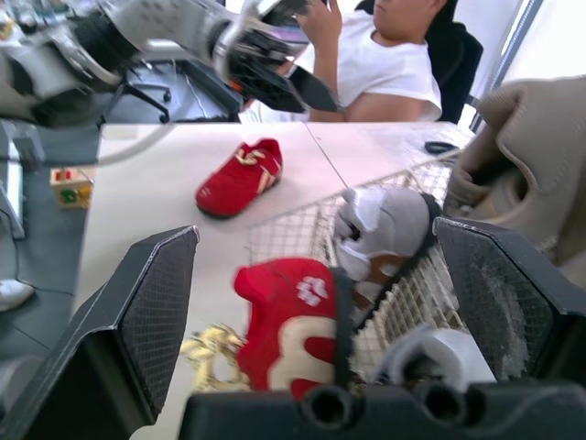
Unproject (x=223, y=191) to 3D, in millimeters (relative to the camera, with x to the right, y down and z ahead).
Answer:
(-88, -34, 477)

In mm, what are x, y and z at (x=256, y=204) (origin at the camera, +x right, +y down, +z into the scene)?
(-48, -17, 519)

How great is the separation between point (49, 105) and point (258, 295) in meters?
0.28

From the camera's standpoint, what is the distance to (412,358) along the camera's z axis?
164 mm

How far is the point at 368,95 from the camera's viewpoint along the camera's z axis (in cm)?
89.6

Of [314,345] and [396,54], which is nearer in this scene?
[314,345]

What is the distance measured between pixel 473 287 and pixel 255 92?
0.908 feet

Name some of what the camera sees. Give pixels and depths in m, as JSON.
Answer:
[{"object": "white shirt", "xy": [385, 65], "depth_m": 0.897}]

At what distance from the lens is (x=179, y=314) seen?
0.283ft

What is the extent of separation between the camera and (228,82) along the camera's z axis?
12.68 inches

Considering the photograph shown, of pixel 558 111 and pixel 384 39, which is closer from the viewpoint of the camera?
pixel 558 111

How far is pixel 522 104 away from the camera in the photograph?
6.47 inches

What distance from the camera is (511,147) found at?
0.545 ft

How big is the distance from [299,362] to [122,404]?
13.6 cm

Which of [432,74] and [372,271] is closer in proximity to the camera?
[372,271]

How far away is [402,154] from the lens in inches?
27.50

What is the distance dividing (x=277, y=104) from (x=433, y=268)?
0.625ft

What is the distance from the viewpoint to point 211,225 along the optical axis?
0.47m
